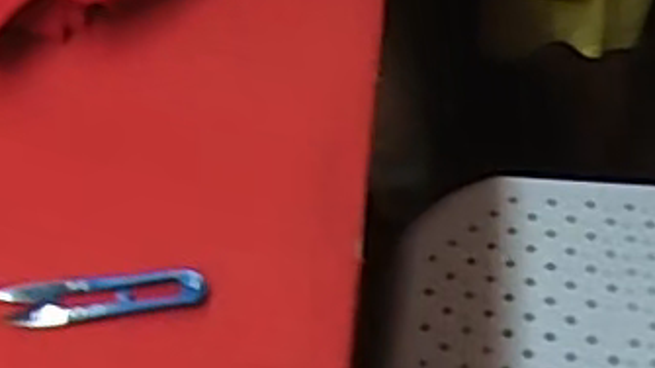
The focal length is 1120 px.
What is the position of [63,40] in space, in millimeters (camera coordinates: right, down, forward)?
(-157, -86, 677)

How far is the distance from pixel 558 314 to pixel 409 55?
33.6 cm

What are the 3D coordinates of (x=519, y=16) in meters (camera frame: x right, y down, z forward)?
(0.176, -0.153, 1.017)

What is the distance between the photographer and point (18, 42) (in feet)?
2.195

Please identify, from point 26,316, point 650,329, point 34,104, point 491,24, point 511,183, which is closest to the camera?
point 26,316

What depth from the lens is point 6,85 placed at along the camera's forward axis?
664 mm

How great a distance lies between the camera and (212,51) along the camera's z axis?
681mm

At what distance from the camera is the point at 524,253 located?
833 mm

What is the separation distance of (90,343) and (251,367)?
81 mm

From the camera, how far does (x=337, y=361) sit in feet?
1.831

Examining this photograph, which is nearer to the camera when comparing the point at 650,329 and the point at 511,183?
the point at 650,329

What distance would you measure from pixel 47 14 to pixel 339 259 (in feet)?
0.765

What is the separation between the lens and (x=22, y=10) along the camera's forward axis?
0.671 m

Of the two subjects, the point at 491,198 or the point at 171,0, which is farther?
the point at 491,198

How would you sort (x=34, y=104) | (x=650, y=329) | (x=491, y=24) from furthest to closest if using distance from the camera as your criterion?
(x=491, y=24) > (x=650, y=329) > (x=34, y=104)

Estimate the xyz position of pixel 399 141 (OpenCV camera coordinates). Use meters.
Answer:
(0.072, -0.042, 1.110)

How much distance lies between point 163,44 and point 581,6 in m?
0.465

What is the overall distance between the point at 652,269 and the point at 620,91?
0.944 metres

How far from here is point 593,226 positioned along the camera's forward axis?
844 millimetres

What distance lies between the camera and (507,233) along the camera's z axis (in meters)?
0.845

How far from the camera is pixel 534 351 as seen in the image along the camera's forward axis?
2.567ft

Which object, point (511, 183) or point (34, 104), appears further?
point (511, 183)

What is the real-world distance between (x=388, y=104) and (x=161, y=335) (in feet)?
1.817
